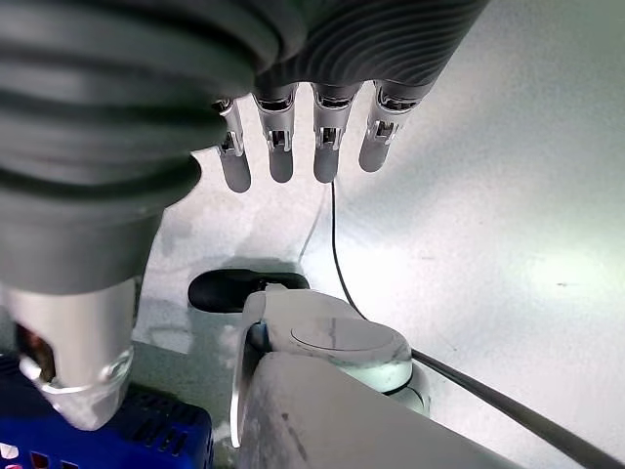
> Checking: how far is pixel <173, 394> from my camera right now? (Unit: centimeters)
around 51.7 centimeters
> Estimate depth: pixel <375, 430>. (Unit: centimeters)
around 10.4 centimeters
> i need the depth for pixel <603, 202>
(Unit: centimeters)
around 54.1 centimeters
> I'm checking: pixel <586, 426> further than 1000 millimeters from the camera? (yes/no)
no
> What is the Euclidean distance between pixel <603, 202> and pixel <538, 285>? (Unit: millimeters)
around 187 millimeters
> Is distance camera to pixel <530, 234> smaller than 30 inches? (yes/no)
yes
